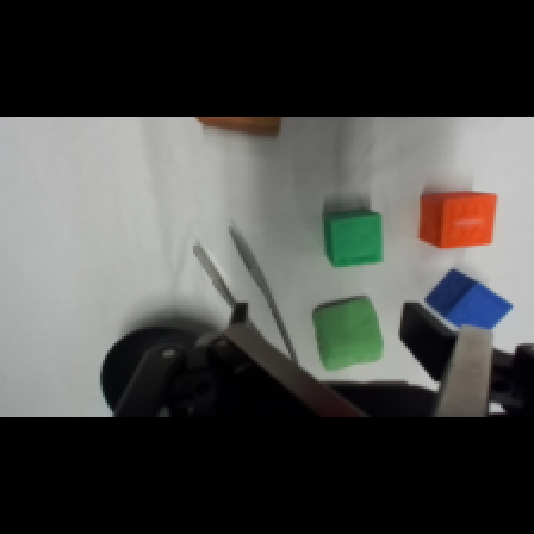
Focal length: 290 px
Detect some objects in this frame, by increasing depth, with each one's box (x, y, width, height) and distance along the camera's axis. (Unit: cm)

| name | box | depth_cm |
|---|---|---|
| orange cube | [420, 193, 78, 55] | 31.6 |
| green cube | [324, 210, 60, 57] | 32.7 |
| blue block | [427, 269, 86, 60] | 35.0 |
| metal tweezers | [193, 226, 105, 136] | 38.0 |
| green cube | [315, 298, 69, 74] | 38.4 |
| black round object | [100, 327, 98, 83] | 39.3 |

